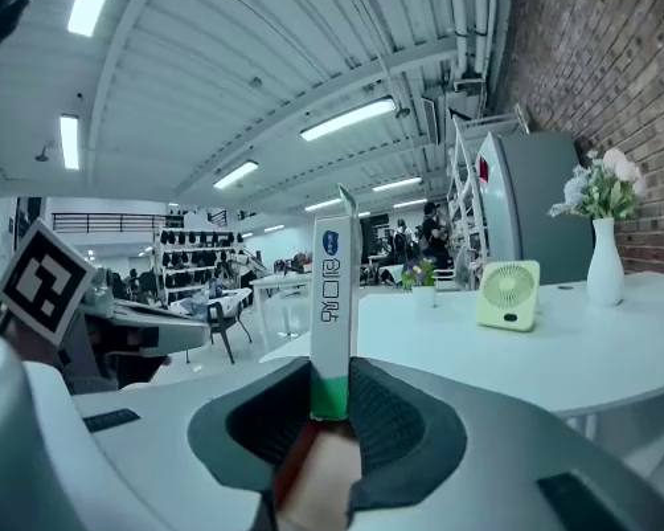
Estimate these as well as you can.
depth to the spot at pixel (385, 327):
0.449 m.
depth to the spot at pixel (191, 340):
0.166 m.
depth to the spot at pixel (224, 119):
2.090 m.
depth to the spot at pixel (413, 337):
0.378 m.
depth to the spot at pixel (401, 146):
3.174 m.
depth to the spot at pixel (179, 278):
3.396 m.
